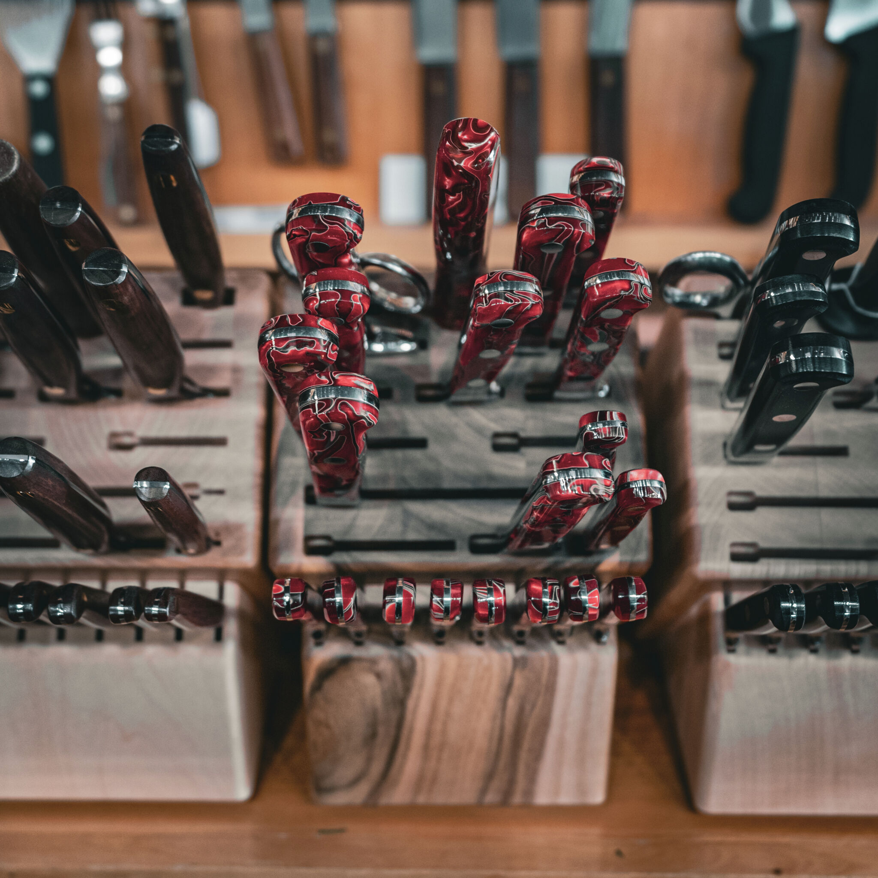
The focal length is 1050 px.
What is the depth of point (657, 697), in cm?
70.3
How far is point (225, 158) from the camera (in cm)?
84.2
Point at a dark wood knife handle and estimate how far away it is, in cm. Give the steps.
Pixel: (275, 98)
Edge pixels: (261, 31), (289, 161)
Size in the image = sqrt((289 - 261)**2 + (161 - 31)**2) = 133 px
Real size ~ 10.5 cm
Distance from the camera = focal length * real size / size in the image = 1050 * 10.5 / 133 = 82.9 cm
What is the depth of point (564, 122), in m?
0.839
